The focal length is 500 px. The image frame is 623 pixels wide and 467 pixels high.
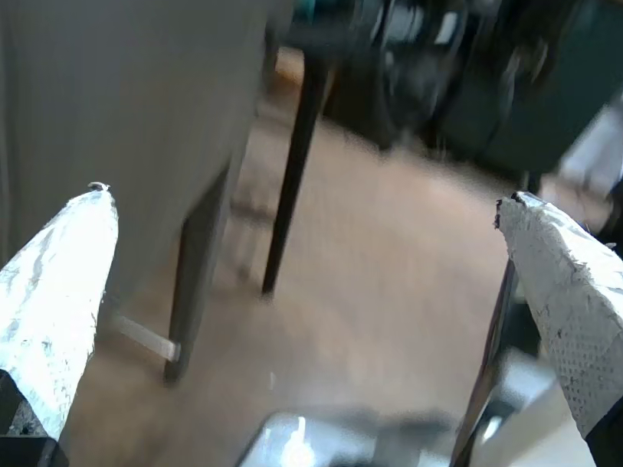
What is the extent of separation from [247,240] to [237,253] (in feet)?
0.182

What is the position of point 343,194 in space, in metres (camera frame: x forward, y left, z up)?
(1.472, -0.089, 0.116)

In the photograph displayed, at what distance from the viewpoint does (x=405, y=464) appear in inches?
23.78

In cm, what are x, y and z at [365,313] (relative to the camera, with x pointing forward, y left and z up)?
(115.7, -11.9, -18.4)

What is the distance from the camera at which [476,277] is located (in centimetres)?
135.9

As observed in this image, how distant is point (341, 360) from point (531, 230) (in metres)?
0.964

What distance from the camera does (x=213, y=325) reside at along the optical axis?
99.6cm

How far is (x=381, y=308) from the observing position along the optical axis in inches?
46.63

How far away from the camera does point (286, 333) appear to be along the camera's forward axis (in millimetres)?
1050

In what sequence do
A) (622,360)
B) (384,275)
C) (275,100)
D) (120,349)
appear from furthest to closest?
(275,100), (384,275), (120,349), (622,360)

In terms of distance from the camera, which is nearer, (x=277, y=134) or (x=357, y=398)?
(x=357, y=398)

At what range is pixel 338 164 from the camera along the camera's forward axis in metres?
1.581

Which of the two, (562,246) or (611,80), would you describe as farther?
(611,80)

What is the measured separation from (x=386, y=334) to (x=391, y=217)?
0.425m

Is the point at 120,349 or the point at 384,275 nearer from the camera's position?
the point at 120,349

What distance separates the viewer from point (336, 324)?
1110 mm

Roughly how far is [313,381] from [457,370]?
1.121 feet

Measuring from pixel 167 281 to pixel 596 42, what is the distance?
125.1cm

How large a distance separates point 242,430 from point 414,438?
0.346 metres

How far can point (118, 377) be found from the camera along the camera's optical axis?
84.2 centimetres

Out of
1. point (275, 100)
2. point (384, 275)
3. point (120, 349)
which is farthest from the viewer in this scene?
point (275, 100)

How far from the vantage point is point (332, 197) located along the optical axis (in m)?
1.448

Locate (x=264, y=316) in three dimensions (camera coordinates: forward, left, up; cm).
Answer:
(106.4, 10.4, -17.9)
